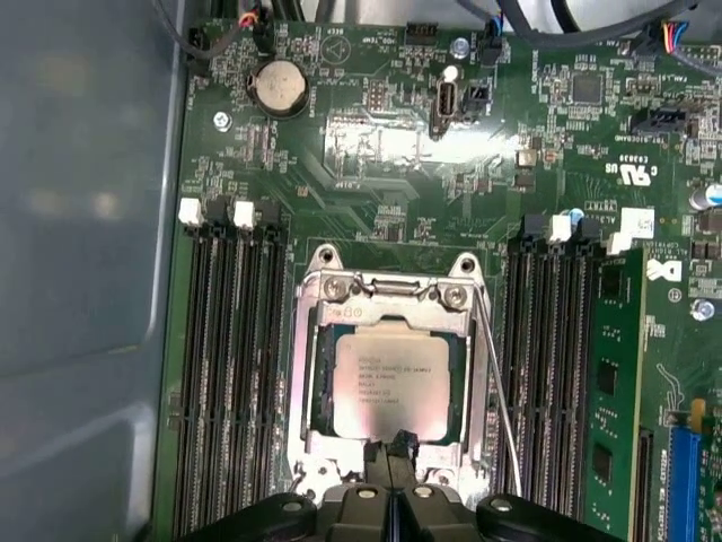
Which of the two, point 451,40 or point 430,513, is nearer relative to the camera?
point 430,513

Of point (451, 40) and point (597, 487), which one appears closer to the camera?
point (597, 487)

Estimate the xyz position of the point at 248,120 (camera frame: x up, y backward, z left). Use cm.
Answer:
(6.5, -18.3, 4.6)

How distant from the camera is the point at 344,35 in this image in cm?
18.4

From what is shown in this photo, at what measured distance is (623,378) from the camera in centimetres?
14.9

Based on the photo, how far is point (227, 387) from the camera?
0.178m

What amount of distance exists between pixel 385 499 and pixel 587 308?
0.113 meters

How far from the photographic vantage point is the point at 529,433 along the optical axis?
173 millimetres

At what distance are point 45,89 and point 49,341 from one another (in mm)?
65

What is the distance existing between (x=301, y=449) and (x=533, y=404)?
9.2 centimetres

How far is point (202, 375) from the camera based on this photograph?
0.586ft

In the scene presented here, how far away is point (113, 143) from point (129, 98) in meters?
0.019

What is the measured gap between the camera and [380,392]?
17.0 cm

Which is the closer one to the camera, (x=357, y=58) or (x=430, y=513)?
(x=430, y=513)

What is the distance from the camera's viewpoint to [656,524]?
0.173 metres

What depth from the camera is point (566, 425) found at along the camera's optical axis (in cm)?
17.2

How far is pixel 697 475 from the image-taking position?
0.162 metres

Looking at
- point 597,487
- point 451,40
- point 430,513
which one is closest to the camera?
point 430,513

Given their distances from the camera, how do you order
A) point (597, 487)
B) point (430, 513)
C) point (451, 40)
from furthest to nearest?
point (451, 40), point (597, 487), point (430, 513)

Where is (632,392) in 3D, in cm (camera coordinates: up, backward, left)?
(-3.8, -14.4, -8.9)

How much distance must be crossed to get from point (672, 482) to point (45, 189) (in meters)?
0.234

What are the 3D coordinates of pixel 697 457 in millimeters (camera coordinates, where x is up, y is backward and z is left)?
(-66, -163, -124)

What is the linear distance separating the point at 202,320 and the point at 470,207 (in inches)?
4.58
